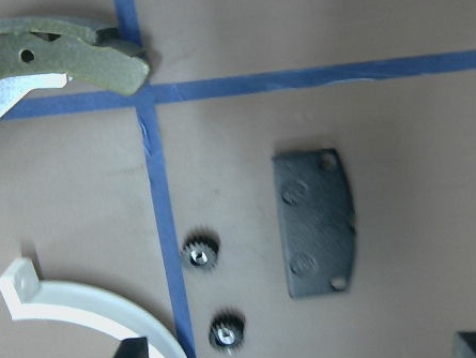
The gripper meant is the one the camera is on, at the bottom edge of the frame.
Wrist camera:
To line up with the small black toothed bearing gear located at (199, 250), the gripper must shift left.
The approach-axis offset between the TCP and the small black toothed bearing gear located at (199, 250) is twelve centimetres.
